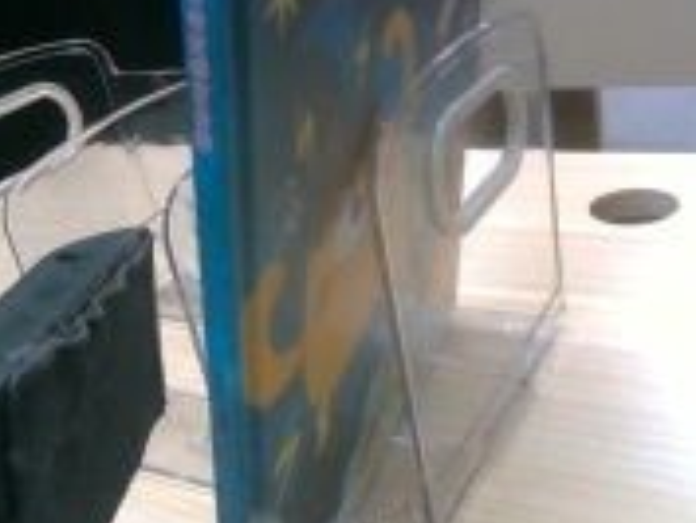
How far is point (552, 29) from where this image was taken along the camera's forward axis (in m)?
1.67

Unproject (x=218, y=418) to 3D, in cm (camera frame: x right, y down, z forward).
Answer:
(-2.7, 3.3, 18.3)

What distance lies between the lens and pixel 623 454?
308 mm

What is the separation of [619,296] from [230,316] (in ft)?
0.92

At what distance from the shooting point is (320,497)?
250mm

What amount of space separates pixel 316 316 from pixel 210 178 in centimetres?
7.0

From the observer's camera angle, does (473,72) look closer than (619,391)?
Yes

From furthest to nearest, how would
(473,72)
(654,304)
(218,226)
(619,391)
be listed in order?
(654,304)
(619,391)
(473,72)
(218,226)

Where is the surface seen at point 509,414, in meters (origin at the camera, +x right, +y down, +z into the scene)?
(0.064, 0.061, 0.341)

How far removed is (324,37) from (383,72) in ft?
0.16

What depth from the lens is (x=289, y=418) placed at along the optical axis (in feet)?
0.69

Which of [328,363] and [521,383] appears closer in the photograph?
[328,363]

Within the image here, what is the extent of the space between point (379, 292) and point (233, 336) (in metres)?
0.11

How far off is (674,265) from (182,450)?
0.816ft

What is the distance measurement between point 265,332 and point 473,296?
0.740 ft

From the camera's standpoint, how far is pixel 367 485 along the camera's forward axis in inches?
12.22

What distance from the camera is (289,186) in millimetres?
179

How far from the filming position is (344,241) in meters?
0.22

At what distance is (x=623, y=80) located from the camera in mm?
1643

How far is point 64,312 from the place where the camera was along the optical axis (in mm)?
82

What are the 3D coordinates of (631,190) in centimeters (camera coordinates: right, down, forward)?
(17.0, -4.3, 50.4)

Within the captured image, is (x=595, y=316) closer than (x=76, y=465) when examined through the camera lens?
No

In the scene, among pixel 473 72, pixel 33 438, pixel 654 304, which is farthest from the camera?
pixel 654 304
